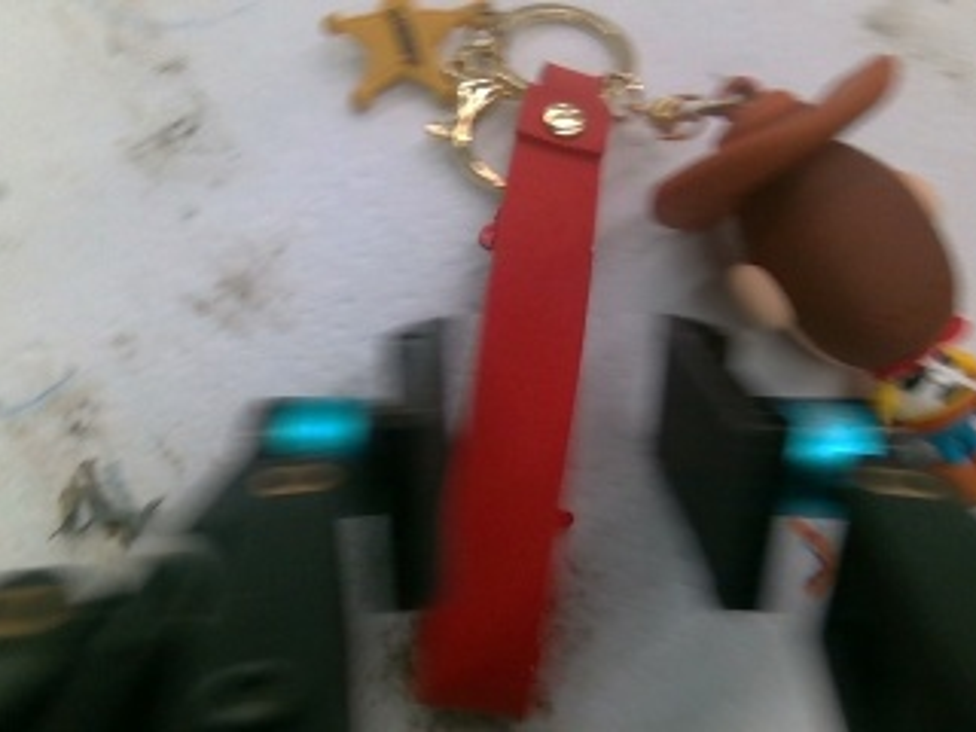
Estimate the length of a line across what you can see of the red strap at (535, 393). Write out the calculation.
Physical size ≈ 1.3 cm
Opposite edges: (474, 383), (576, 401)
Size in pixels = √((576 − 474)² + (401 − 383)²) = 104 px
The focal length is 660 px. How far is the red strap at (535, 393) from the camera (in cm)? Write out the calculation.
Distance = focal length × physical size ÷ size in pixels = 660 × 1.3 ÷ 104 = 8.2 cm
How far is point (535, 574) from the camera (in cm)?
8.3
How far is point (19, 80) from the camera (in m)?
0.14
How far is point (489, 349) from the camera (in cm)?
8.8
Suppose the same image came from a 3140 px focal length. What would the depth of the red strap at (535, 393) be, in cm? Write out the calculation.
Distance = focal length × physical size ÷ size in pixels = 3140 × 1.3 ÷ 104 = 39.2 cm
